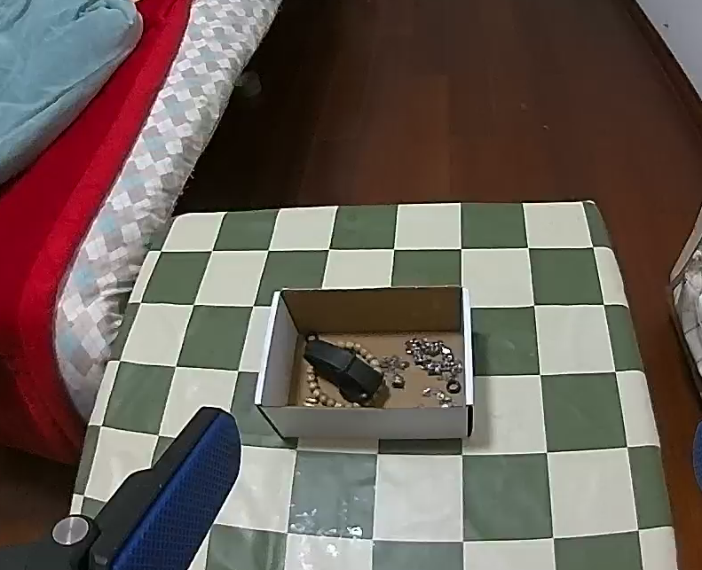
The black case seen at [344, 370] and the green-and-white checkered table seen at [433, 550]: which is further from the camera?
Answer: the black case
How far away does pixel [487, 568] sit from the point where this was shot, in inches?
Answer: approximately 15.5 in
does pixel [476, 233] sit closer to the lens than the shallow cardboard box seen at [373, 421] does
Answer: no
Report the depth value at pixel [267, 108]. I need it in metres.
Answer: approximately 1.600 m
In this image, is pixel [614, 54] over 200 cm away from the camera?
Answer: no
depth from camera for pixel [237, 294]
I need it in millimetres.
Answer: approximately 609 mm
